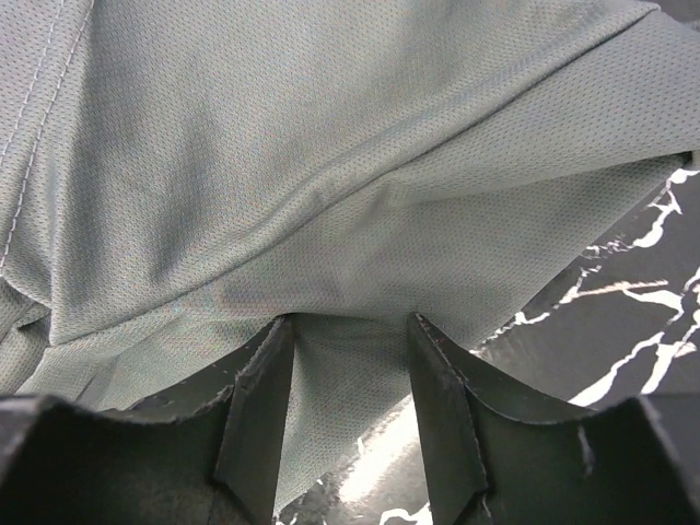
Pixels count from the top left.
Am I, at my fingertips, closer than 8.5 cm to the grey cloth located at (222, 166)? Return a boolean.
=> True
